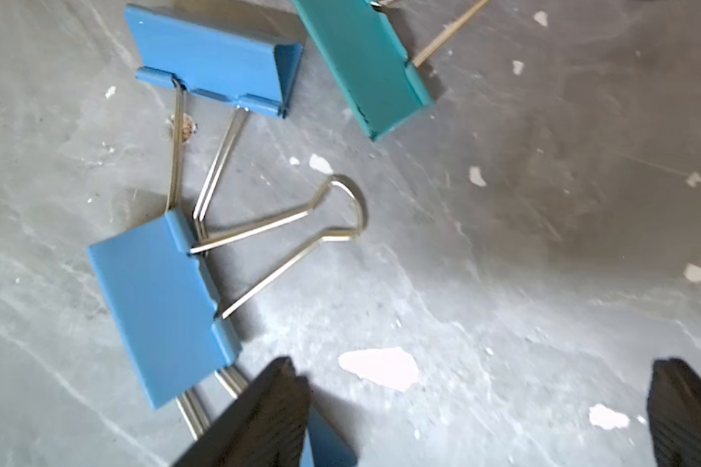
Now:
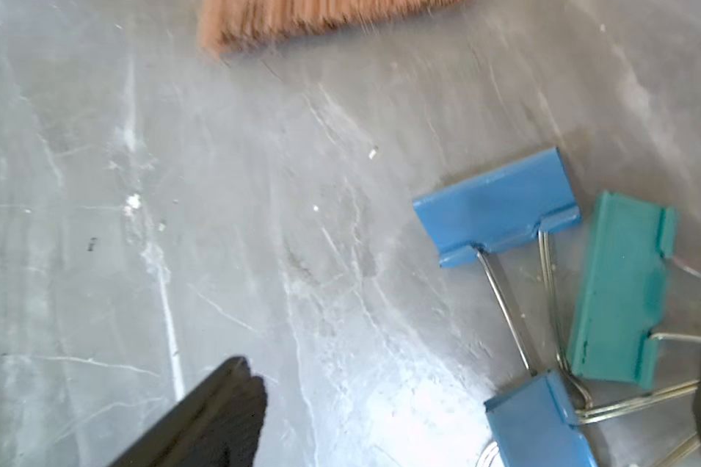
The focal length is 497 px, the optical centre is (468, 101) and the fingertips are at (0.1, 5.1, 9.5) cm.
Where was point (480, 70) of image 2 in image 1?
out of view
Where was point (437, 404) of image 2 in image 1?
[21, 300]
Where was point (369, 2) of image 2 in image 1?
out of view
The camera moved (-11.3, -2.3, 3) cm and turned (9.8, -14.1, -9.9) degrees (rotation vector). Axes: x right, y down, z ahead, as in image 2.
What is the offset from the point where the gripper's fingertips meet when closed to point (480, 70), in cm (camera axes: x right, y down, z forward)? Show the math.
Match in image 1: out of view, so can't triangulate
Depth ≈ 19.1 cm
Right of the camera = (x - centre x) · depth / focal length = (480 - 468) · 19.1 / 497 = 0.5 cm
Down from the camera = (y - centre y) · depth / focal length = (70 - 101) · 19.1 / 497 = -1.2 cm
From the fingertips = (right, down, depth) - fingertips = (0.5, -1.2, 19.1) - (0.1, 5.1, 9.5) = (0.4, -6.3, 9.6) cm
Between the fingers? no
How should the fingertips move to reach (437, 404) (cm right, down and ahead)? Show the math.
Match in image 1: (21, 300)
Lens distortion: small
Without the rotation = (21, 300) rotated by (-9.8, 14.1, 9.9) degrees = (155, 297)
Shift in x = 155 - 437 = -282 px
Pixels from centre = 155 - 468 = -313 px
Depth = (focal length · move right - pixels from centre · move ahead) / shift = (497 · (-11.3) - (-313) · 3) / (-282) = (-5616.1 - (-939)) / (-282) = -4677.1 / (-282) = 16.6 cm
Right of the camera ≈ -1.0 cm
Down from the camera ≈ 9.5 cm
From the fingertips = (right, down, depth) - fingertips = (-1.0, 9.5, 16.6) - (0.1, 5.1, 9.5) = (-1.1, 4.4, 7.1) cm
Between the fingers? no
